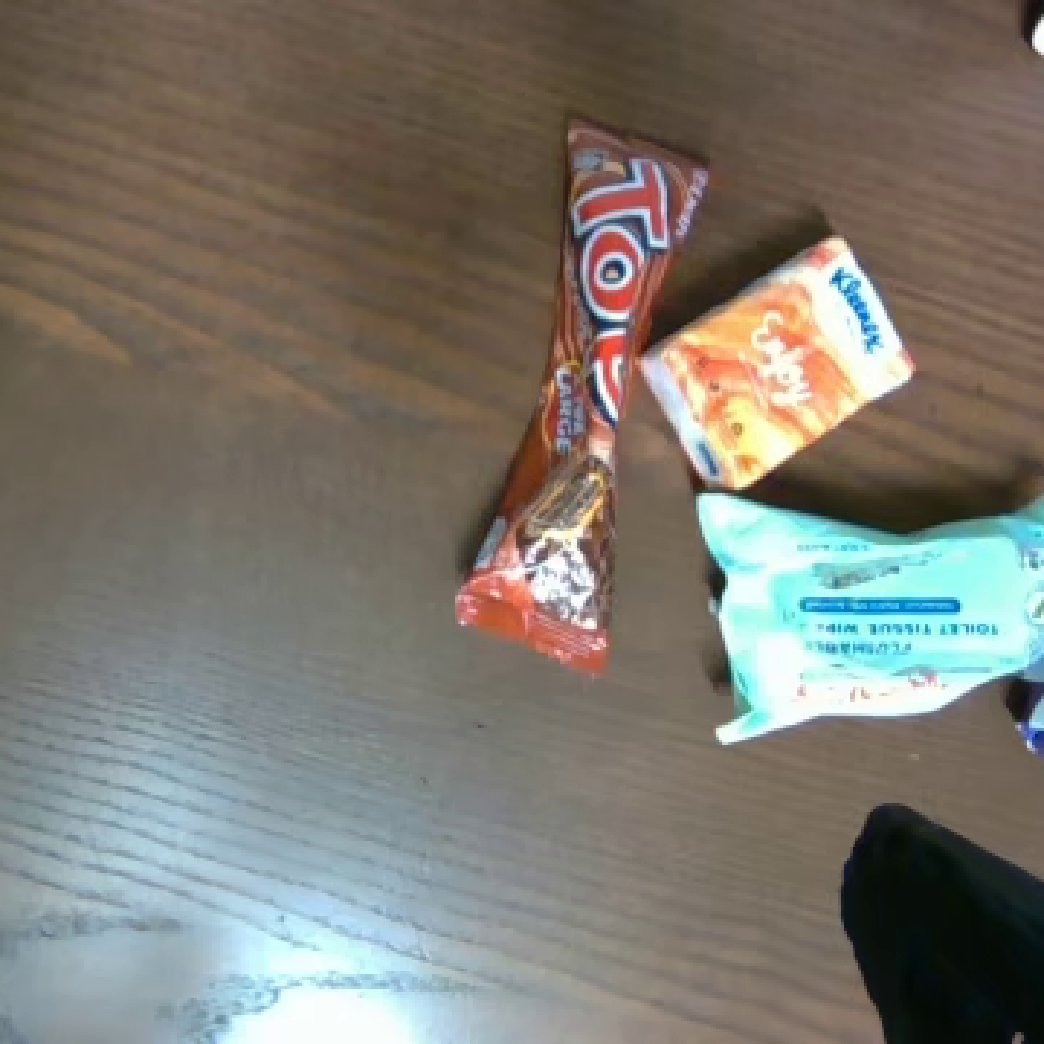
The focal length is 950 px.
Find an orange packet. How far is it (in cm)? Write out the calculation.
Pixel: (764, 375)
Opposite edges: (676, 432), (879, 303)
Apparent size = sqrt((879 - 676)^2 + (432 - 303)^2) = 241 px
Real size: about 7.5 cm
Distance = focal length * real size / apparent size = 950 * 7.5 / 241 = 29.6 cm
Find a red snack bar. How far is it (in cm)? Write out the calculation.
Pixel: (537, 590)
Opposite edges: (527, 642), (647, 143)
Apparent size = sqrt((647 - 527)^2 + (642 - 143)^2) = 513 px
Real size: about 16.8 cm
Distance = focal length * real size / apparent size = 950 * 16.8 / 513 = 31.1 cm
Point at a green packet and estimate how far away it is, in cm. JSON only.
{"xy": [880, 619], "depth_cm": 28.9}
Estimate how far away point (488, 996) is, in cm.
32.7
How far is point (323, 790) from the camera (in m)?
0.323
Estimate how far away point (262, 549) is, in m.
0.321
